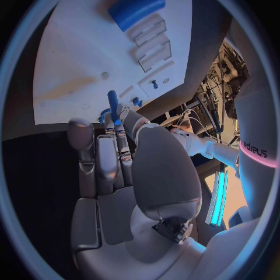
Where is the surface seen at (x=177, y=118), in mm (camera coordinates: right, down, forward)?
(816, -340, 1465)

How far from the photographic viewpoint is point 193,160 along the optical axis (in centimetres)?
266.0

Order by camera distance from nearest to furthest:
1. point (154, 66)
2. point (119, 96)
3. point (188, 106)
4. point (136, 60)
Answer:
point (136, 60) < point (154, 66) < point (119, 96) < point (188, 106)

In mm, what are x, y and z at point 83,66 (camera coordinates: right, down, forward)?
(-95, -101, 94)

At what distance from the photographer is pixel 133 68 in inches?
5.93

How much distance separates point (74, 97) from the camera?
140mm

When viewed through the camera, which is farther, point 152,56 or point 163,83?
point 163,83

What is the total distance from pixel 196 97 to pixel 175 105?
0.698ft

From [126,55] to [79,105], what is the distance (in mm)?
157

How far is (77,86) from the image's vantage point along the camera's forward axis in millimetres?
121

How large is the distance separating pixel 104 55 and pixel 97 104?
136 mm

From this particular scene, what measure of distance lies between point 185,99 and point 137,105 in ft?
1.524

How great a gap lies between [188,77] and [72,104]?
0.415m

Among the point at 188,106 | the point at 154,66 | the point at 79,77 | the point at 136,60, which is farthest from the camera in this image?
the point at 188,106

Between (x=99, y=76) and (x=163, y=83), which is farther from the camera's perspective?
(x=163, y=83)

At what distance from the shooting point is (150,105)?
40.0 cm

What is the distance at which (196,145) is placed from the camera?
0.367 metres

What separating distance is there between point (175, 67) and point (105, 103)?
232 millimetres

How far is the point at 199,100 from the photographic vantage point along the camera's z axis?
515mm

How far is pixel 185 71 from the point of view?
0.675 ft

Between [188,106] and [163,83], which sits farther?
[188,106]

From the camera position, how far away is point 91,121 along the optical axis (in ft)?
0.914

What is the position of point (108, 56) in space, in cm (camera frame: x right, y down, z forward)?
(-5.1, -11.6, 10.3)
